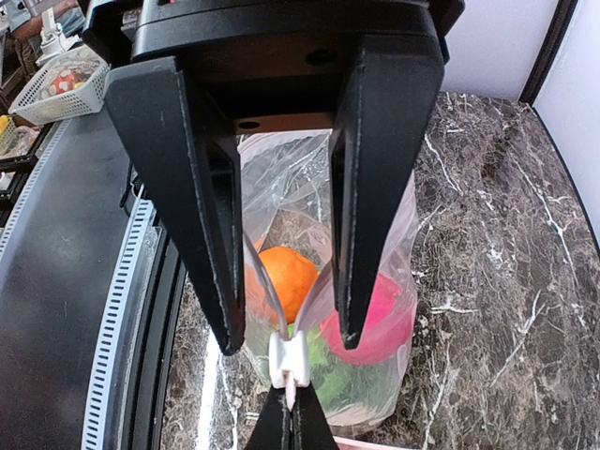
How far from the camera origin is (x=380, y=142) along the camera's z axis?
0.062 meters

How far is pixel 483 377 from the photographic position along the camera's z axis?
333mm

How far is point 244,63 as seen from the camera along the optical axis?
0.218 ft

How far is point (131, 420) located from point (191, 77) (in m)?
0.440

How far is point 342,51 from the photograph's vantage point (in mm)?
63

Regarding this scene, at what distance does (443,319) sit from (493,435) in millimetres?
177

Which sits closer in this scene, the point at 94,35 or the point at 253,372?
the point at 94,35

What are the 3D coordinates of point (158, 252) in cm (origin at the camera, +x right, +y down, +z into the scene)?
(-20.4, 4.2, 46.6)

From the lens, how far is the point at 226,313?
0.080 metres

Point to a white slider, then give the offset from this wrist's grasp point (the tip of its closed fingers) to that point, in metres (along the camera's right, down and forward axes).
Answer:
(288, 361), offset (-0.001, -0.015, -0.011)

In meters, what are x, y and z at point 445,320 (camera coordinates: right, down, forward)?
(0.204, 0.125, 0.379)

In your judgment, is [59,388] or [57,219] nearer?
[59,388]

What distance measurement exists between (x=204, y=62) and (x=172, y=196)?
0.031 meters

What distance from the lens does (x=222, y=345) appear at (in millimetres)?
84

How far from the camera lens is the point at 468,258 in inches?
16.51

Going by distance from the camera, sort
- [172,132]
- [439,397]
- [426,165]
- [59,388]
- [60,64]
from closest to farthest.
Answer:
1. [172,132]
2. [439,397]
3. [59,388]
4. [426,165]
5. [60,64]

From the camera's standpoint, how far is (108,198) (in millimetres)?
530

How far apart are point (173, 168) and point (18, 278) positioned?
0.645 m
